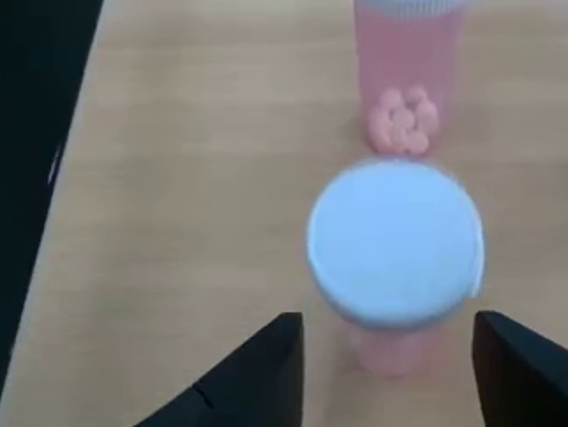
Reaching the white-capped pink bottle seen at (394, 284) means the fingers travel 0.00m to the left, 0.02m up and 0.02m back.
